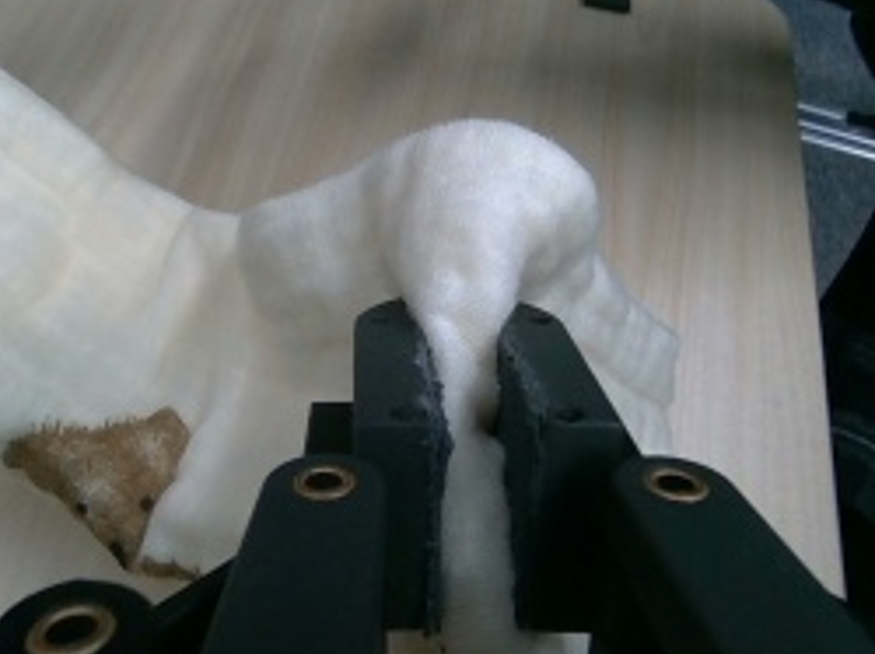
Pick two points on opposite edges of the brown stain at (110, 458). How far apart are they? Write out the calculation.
True span ≈ 1.9 cm
Edge pixels: (68, 508), (150, 412)
Span in the image = sqrt((150 - 68)^2 + (508 - 412)^2) = 126 px
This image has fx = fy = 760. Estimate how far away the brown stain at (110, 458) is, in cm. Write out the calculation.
Depth = focal length * true span / span in the image = 760 * 1.9 / 126 = 11.5 cm
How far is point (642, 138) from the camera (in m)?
0.29
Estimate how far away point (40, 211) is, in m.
0.15
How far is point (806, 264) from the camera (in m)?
0.27
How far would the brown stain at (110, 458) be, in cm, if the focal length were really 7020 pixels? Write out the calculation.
Depth = focal length * true span / span in the image = 7020 * 1.9 / 126 = 105.9 cm
